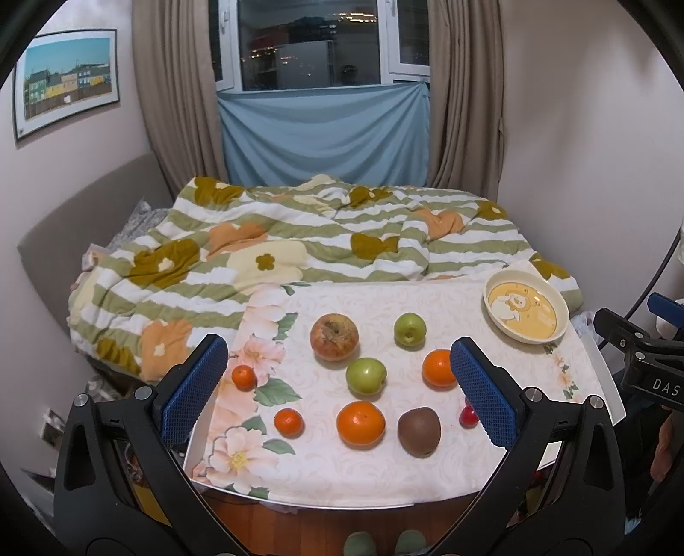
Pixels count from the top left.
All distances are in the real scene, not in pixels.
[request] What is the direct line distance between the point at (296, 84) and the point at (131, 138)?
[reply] 1071 millimetres.
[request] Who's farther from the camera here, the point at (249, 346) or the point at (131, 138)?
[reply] The point at (131, 138).
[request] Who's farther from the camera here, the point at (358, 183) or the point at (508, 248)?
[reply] The point at (358, 183).
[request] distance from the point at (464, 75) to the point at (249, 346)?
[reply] 1552 millimetres.
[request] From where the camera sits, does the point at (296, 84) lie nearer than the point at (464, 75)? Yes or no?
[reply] No.
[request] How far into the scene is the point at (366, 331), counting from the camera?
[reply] 431 millimetres.
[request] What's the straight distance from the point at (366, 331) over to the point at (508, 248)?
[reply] 795 millimetres.
